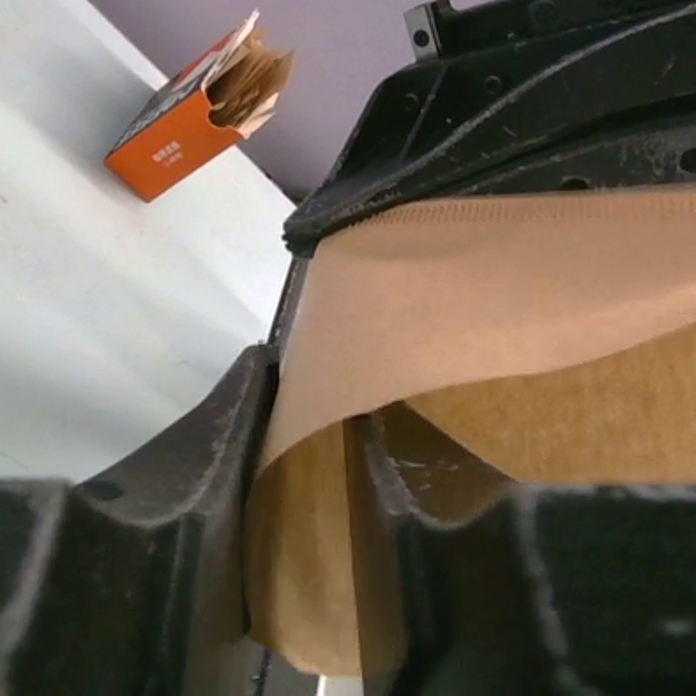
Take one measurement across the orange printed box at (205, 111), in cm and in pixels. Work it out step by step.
Real span ~ 17.6 cm
Opposite edges: (123, 179), (277, 53)
Span in pixels = sqrt((277 - 123)**2 + (179 - 53)**2) = 199 px
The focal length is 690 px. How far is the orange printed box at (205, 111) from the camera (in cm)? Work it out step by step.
Depth = focal length * real span / span in pixels = 690 * 17.6 / 199 = 61.0 cm
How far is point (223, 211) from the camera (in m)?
0.718
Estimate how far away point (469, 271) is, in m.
0.131
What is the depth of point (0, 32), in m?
0.582
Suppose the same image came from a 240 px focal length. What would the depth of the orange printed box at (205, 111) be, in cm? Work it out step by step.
Depth = focal length * real span / span in pixels = 240 * 17.6 / 199 = 21.2 cm
